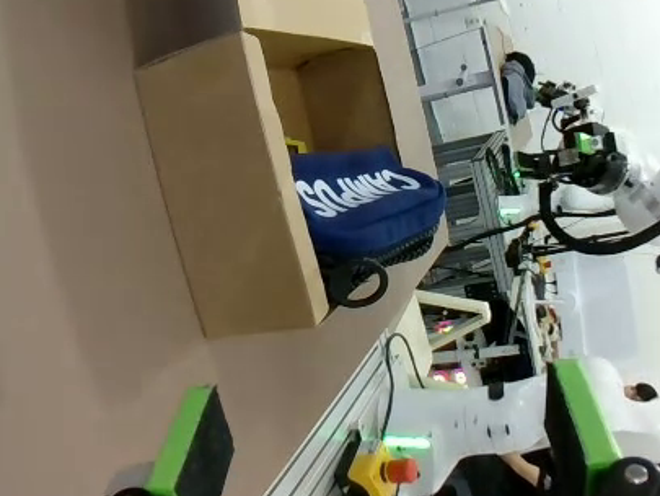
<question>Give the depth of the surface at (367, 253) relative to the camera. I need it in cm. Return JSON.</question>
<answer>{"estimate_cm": 39}</answer>
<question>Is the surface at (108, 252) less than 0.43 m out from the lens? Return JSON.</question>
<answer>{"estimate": true}</answer>
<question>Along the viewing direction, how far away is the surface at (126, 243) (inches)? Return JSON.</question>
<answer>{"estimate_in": 13}</answer>
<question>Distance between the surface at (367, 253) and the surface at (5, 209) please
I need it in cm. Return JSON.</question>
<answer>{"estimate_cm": 22}</answer>
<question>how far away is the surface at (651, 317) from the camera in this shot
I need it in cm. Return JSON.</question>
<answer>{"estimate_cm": 361}</answer>
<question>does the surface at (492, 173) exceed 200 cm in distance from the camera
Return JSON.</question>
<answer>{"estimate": true}</answer>
